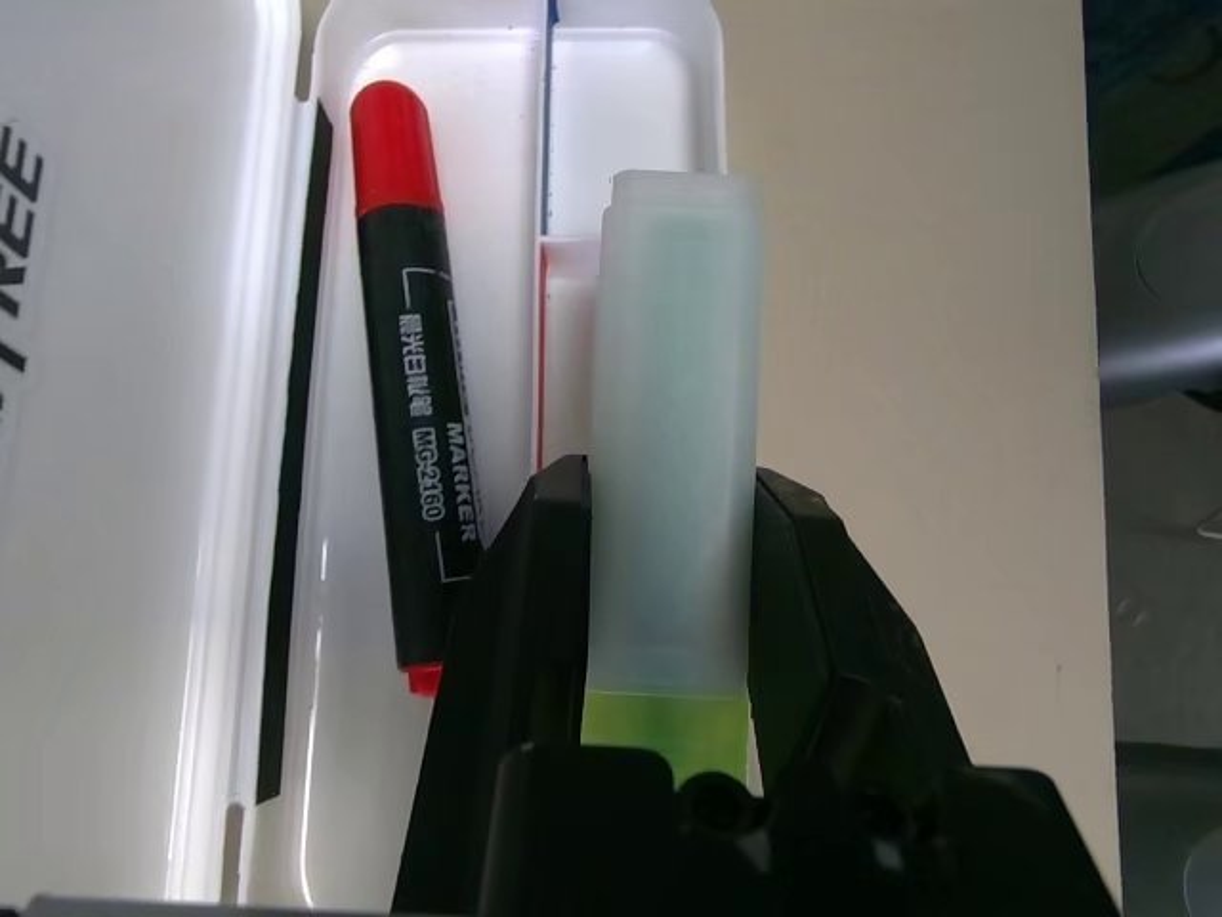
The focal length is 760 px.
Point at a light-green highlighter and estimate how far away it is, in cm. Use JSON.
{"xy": [669, 440], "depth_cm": 10.6}
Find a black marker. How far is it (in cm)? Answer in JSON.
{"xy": [424, 461], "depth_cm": 13.6}
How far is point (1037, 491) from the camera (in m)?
0.147
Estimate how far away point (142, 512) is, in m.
0.118
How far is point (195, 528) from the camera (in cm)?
12.7
